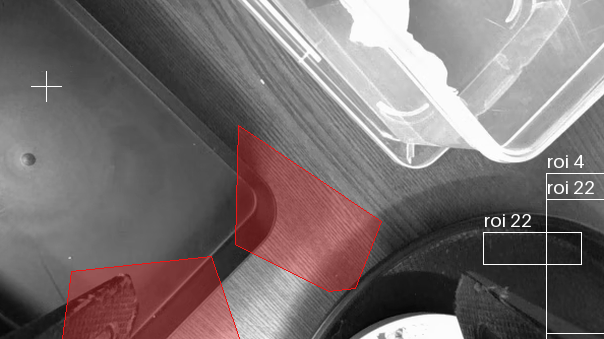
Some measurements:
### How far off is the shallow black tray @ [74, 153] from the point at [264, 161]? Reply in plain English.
About 12.1 cm.

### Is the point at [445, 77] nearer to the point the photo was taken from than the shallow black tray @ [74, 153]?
No

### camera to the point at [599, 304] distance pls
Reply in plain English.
Depth: 27.8 cm.

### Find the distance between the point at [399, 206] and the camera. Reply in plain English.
Depth: 24.7 cm.

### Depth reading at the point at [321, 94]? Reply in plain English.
23.4 cm.

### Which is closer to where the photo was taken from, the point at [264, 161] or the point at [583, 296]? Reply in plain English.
Looks like the point at [264, 161].

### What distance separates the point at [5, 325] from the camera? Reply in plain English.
About 20.4 cm.

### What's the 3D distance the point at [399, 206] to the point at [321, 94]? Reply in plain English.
Roughly 10.0 cm in a straight line.

